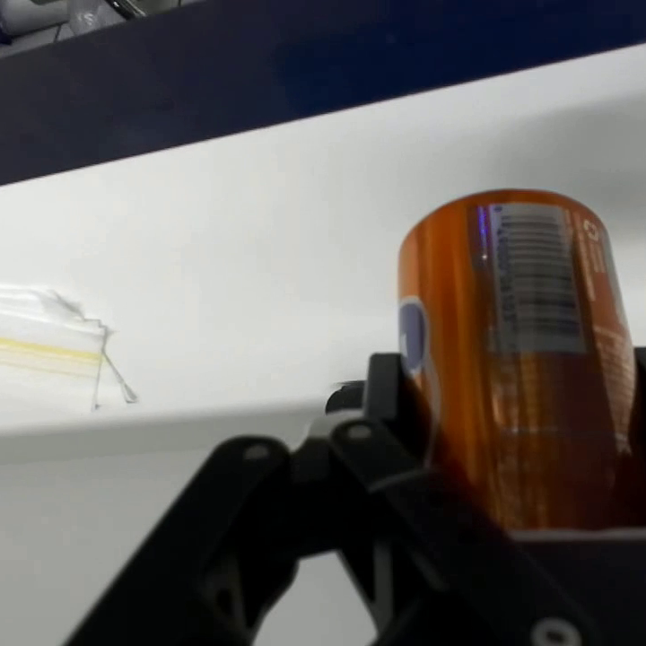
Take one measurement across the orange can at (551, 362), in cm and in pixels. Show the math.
Actual size ≈ 4.9 cm
Edges: (415, 390), (632, 346)
Size in pixels = √((632 - 415)² + (390 - 346)²) = 221 px
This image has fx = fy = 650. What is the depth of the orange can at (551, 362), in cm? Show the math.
Depth = focal length × actual size / size in pixels = 650 × 4.9 / 221 = 14.4 cm
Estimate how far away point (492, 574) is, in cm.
7.9
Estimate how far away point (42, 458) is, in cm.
55.9
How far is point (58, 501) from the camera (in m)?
0.546
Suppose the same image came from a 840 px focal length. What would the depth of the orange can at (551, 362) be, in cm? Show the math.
Depth = focal length × actual size / size in pixels = 840 × 4.9 / 221 = 18.6 cm
